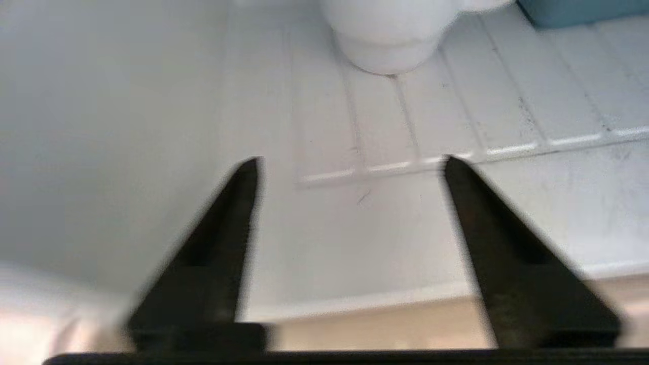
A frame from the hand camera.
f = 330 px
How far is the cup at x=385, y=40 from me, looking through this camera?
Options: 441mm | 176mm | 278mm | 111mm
176mm
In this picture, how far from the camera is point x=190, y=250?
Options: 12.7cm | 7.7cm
7.7cm
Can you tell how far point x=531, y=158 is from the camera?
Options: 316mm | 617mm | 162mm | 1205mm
162mm
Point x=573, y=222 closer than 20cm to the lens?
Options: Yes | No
Yes
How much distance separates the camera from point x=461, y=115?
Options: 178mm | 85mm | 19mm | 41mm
178mm
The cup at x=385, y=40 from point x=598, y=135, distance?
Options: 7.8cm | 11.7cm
11.7cm
